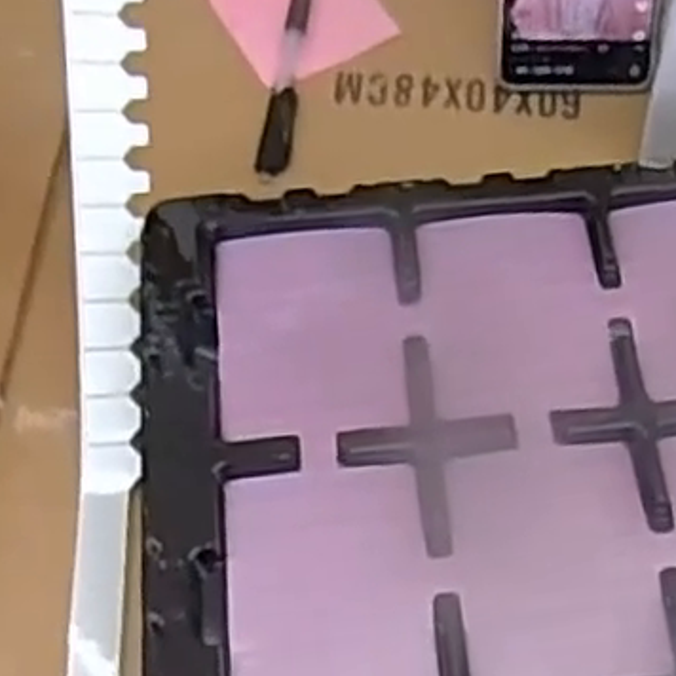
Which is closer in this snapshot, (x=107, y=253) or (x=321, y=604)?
(x=321, y=604)

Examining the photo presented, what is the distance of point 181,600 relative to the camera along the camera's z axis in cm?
46.7

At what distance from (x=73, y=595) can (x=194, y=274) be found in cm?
13.7

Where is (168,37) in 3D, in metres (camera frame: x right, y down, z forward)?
(-0.083, -0.149, 0.653)

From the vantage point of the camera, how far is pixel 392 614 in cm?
46.3

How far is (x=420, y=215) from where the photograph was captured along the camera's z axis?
0.534 meters

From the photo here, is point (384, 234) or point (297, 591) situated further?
point (384, 234)

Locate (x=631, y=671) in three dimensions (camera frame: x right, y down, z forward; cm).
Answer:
(10.2, 11.6, 44.6)

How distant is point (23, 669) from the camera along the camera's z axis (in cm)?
52.3

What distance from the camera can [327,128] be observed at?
640 millimetres

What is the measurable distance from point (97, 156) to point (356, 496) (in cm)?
17.8

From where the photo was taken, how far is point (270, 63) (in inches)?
25.79

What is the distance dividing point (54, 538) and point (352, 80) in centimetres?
26.6

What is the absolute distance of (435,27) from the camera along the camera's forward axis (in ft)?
2.174

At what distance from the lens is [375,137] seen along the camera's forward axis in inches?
25.15

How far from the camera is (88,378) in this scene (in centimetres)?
55.6

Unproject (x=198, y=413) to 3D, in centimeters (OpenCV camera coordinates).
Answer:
(-5.3, 2.9, 50.4)

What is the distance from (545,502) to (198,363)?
0.477 feet

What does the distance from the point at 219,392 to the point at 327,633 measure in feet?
0.344

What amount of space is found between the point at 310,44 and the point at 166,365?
0.735 feet

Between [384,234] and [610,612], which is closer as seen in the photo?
[610,612]
